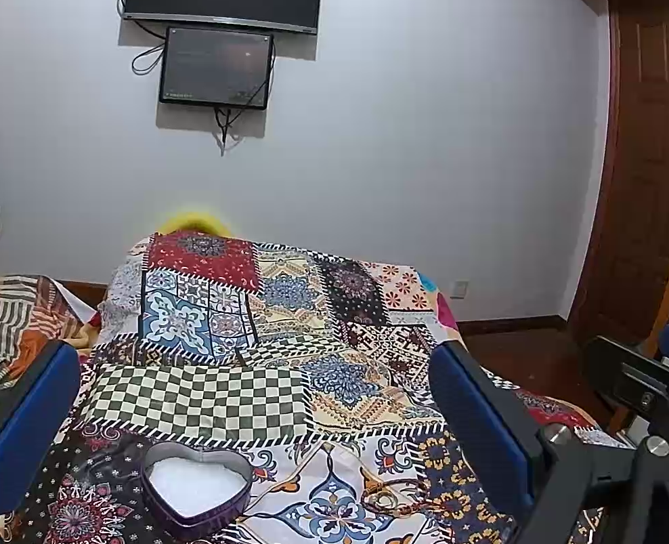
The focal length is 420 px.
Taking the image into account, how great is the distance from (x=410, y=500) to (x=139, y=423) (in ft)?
0.969

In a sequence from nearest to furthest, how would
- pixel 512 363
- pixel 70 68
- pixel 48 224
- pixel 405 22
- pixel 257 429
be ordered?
pixel 257 429 → pixel 70 68 → pixel 48 224 → pixel 405 22 → pixel 512 363

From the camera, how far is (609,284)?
1.900m

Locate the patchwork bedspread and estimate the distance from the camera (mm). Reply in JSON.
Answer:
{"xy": [286, 318], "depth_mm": 792}

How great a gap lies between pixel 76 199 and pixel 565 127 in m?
2.399

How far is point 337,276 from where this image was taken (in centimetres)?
96.2

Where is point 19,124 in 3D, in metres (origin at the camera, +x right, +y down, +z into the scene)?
(-1.210, -0.558, 1.205)

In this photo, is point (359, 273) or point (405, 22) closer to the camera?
point (359, 273)

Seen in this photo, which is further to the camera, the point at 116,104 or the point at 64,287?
the point at 116,104

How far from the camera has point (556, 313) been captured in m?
2.369

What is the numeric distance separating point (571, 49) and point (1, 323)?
8.897ft

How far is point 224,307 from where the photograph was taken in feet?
2.573

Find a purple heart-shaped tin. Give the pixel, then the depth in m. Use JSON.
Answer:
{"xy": [197, 491], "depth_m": 0.318}

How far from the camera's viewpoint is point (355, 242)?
1.790m

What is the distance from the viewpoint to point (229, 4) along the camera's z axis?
124.6cm

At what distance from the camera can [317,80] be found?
149.9 cm

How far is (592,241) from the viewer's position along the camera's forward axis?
6.752 ft

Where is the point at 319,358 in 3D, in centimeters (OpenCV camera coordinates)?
(-2.0, 12.5, 59.7)

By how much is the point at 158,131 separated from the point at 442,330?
3.963 ft
